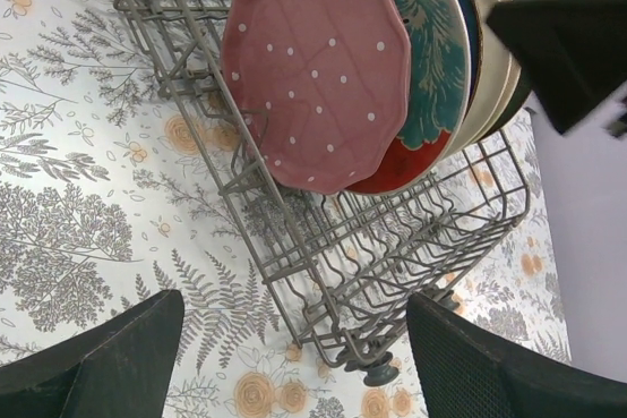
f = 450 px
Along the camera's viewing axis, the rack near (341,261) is 47.5 cm out.
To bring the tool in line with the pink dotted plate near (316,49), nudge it right.
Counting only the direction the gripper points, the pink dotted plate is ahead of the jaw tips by 26.8 cm.
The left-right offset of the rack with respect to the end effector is 4.9 cm to the right.
